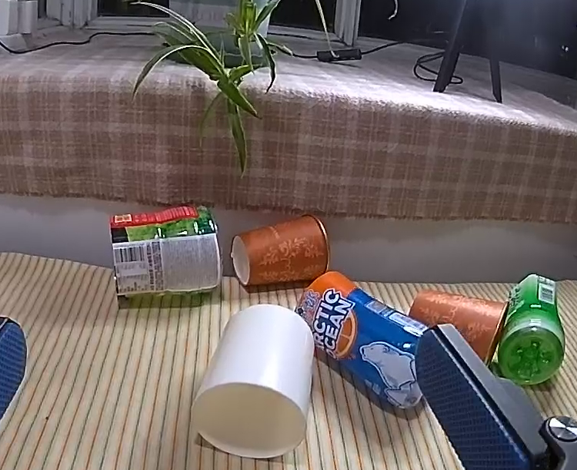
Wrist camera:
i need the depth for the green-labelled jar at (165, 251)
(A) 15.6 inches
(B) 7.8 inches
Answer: A
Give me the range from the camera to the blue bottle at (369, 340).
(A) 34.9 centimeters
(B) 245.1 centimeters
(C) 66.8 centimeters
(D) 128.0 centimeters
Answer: A
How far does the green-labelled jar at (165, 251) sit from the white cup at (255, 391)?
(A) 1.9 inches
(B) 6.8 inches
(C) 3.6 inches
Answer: B
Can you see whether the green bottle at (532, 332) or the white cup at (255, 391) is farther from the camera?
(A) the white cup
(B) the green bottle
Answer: B
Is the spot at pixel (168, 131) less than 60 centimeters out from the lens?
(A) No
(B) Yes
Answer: B
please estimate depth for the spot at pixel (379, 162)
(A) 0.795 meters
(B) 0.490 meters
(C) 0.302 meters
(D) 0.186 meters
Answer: B
